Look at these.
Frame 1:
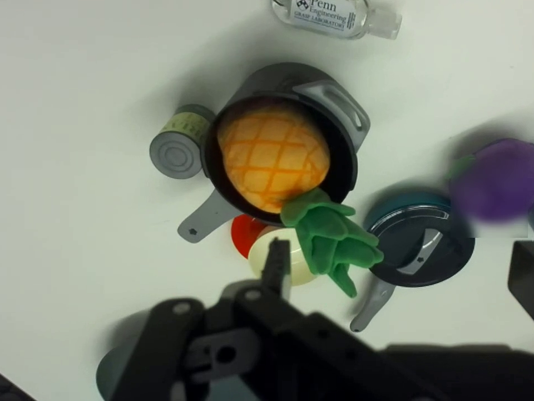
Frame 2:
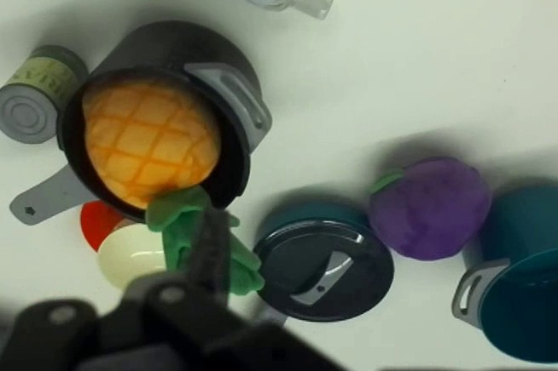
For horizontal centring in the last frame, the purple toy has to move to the left.
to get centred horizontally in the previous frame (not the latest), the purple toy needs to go left.
